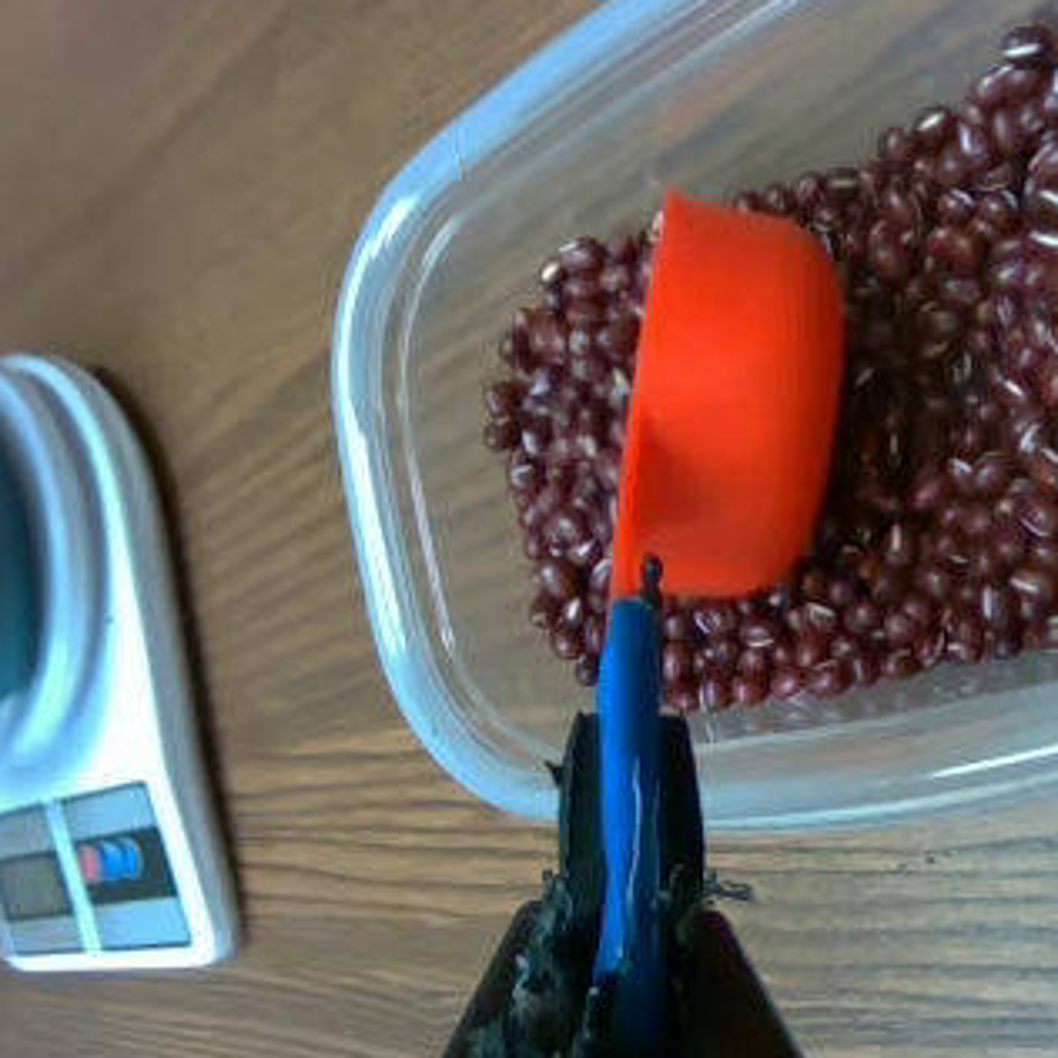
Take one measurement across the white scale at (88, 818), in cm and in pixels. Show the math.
Physical span ~ 21.2 cm
Edges: (5, 360), (118, 969)
Apparent span = sqrt((118 - 5)**2 + (969 - 360)**2) = 619 px
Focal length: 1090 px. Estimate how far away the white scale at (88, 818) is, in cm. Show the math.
Distance from the camera = focal length * physical span / apparent span = 1090 * 21.2 / 619 = 37.3 cm
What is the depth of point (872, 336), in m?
0.186
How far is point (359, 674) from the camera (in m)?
0.313
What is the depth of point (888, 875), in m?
0.215
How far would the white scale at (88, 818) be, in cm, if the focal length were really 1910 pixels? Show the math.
Distance from the camera = focal length * physical span / apparent span = 1910 * 21.2 / 619 = 65.4 cm
